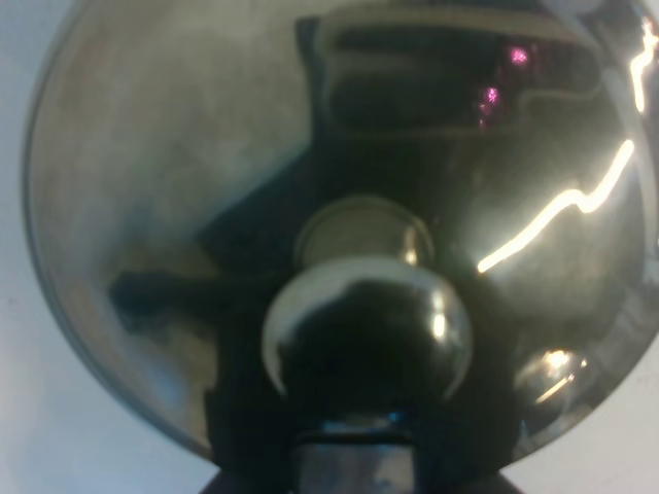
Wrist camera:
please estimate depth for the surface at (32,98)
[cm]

approximately 17.7 cm

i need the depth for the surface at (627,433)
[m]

approximately 0.211 m

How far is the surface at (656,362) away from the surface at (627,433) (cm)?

approximately 3.0 cm

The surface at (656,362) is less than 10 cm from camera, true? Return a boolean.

false

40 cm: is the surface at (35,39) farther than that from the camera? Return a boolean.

false

